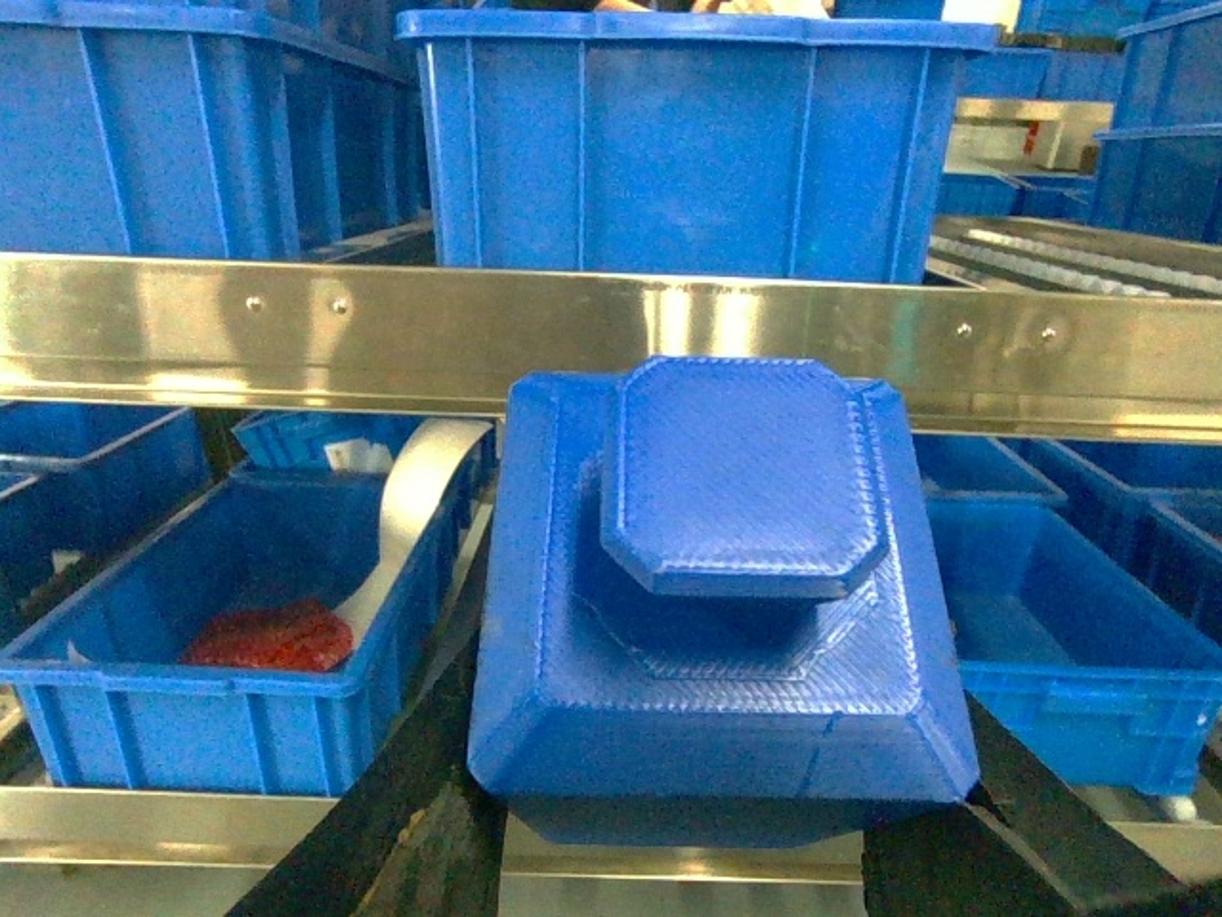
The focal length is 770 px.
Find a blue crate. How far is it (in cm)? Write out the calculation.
Location: (613, 104)
Opposite edges: (428, 136), (943, 153)
Apparent span = sqrt((943 - 428)**2 + (153 - 136)**2) = 515 px
Physical span ~ 31.2 cm
Depth = focal length * physical span / apparent span = 770 * 31.2 / 515 = 46.6 cm
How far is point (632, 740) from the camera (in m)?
0.064
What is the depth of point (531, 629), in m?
0.065
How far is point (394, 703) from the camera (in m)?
0.879
